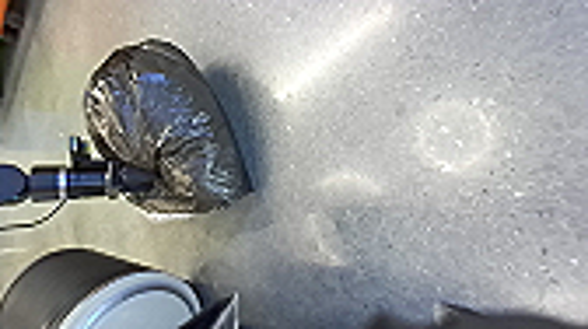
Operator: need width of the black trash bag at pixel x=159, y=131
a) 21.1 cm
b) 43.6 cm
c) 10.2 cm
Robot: a) 21.1 cm
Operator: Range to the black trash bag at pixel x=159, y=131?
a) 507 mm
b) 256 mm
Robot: a) 507 mm
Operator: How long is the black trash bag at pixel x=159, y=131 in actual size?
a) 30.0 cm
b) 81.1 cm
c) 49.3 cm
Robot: a) 30.0 cm
